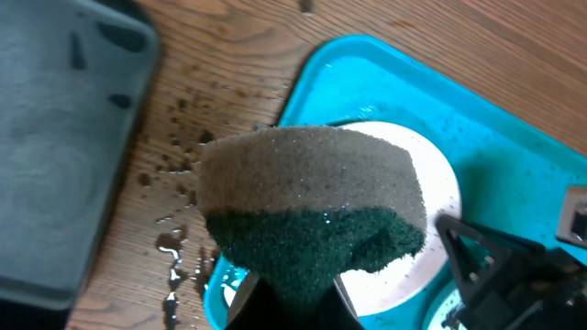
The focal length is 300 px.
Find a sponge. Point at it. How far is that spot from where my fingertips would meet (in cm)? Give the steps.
Where the fingertips would meet: pixel (291, 271), depth: about 9.5 cm
Sponge: pixel (310, 192), depth: about 6.6 cm
Ahead = object depth - fingertip depth = 6.6 - 9.5 = -2.9 cm
Right of the fingertips: about 0.5 cm
Down from the fingertips: about -2.8 cm
Total distance = sqrt(ahead^2 + right^2 + down^2) = sqrt((-2.9)^2 + 0.5^2 + (-2.8)^2) = 4.1 cm
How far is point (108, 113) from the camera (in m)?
0.233
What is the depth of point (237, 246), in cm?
6.9
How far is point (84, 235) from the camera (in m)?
0.249
